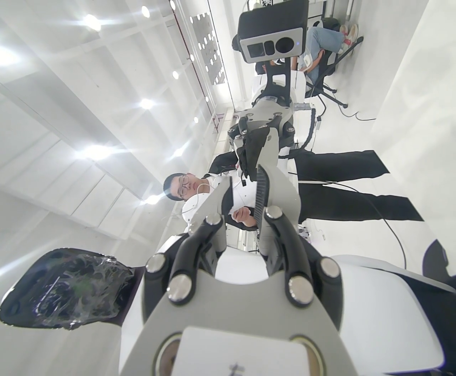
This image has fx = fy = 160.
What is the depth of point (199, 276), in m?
0.064
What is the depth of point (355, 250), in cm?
175.6
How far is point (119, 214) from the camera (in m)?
3.505
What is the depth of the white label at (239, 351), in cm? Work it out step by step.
Real size: about 3.6 cm
Edge pixels: (178, 351), (306, 351)
Size in the image = 306 - 178 = 128 px
Depth = focal length * real size / size in the image = 160 * 3.6 / 128 = 4.5 cm
